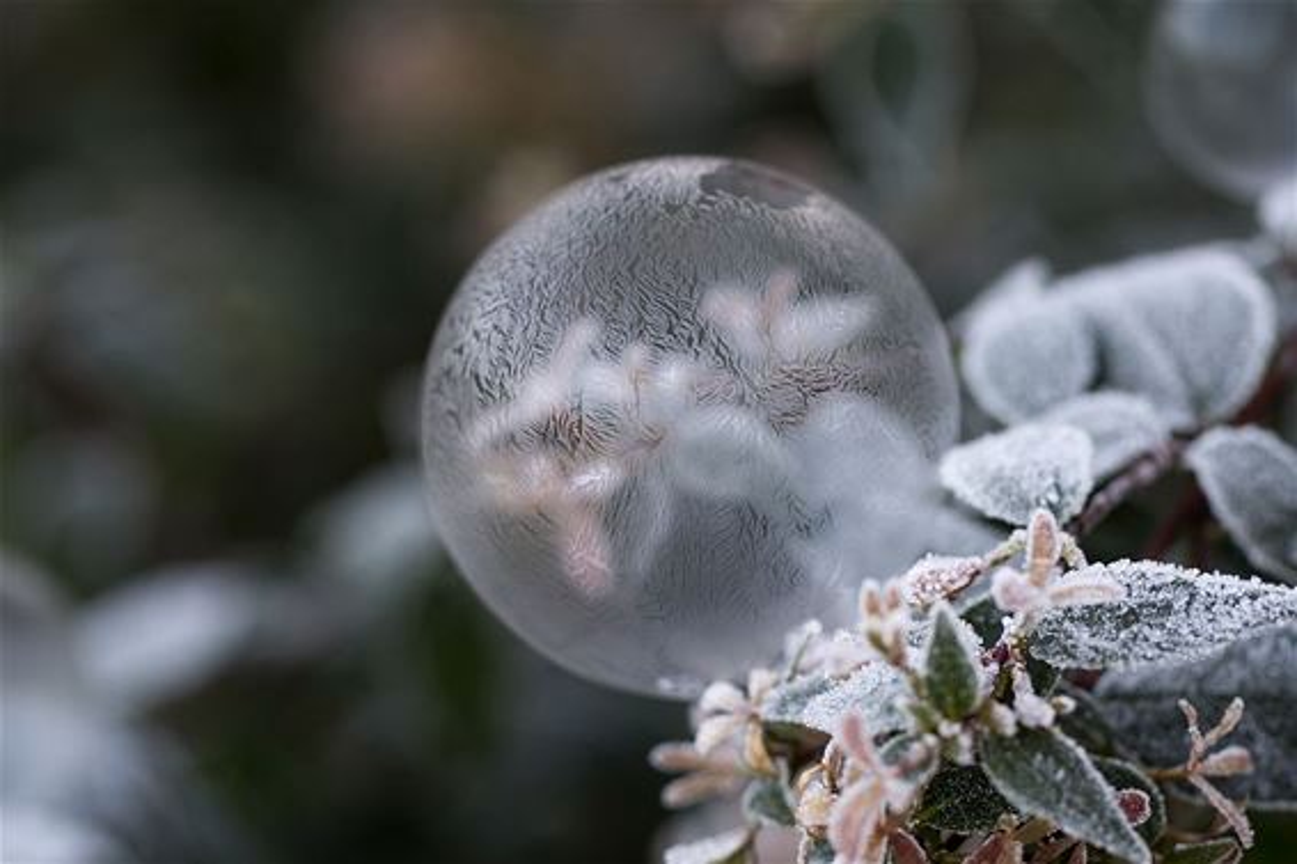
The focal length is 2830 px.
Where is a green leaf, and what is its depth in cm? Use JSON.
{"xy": [842, 700], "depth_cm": 30.1}
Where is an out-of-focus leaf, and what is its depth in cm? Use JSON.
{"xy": [1023, 473], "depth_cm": 32.9}
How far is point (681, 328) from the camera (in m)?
0.319
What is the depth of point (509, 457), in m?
0.325
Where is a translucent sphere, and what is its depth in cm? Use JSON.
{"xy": [667, 411], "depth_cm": 31.8}
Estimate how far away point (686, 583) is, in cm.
32.6
